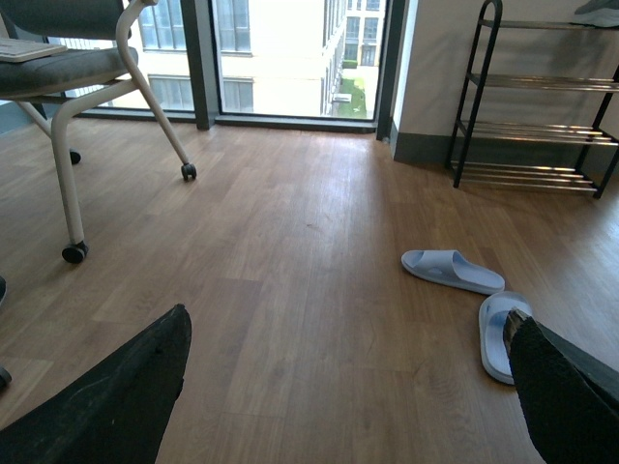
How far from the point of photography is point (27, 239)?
1.01 m

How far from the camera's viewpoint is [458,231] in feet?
3.45

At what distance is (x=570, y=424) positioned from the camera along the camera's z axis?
0.08 meters

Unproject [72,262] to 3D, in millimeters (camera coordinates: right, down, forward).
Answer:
(-569, 63, 922)

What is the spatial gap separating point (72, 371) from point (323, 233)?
0.63 meters

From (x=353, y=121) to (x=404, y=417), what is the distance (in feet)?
4.84

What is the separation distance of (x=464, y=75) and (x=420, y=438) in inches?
46.96

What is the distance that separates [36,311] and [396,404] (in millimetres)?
728

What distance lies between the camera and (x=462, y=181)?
4.310 ft

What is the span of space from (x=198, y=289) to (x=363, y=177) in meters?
0.72

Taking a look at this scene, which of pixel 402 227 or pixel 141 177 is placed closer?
pixel 402 227

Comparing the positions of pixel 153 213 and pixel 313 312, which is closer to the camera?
pixel 313 312

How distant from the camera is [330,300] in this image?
0.82 metres

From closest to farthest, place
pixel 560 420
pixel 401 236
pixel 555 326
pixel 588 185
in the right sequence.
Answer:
1. pixel 560 420
2. pixel 555 326
3. pixel 401 236
4. pixel 588 185

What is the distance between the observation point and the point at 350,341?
72.8cm

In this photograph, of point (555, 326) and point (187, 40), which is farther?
point (187, 40)

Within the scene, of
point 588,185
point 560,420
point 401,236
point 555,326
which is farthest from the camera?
point 588,185

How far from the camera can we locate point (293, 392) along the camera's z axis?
638 millimetres

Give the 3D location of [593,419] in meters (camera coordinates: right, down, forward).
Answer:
(0.053, 0.034, 0.071)

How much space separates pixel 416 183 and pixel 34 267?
3.668 ft

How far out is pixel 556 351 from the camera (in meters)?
0.08

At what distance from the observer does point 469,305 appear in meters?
0.81

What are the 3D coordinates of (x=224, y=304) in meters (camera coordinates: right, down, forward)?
(-0.174, 0.141, 0.805)
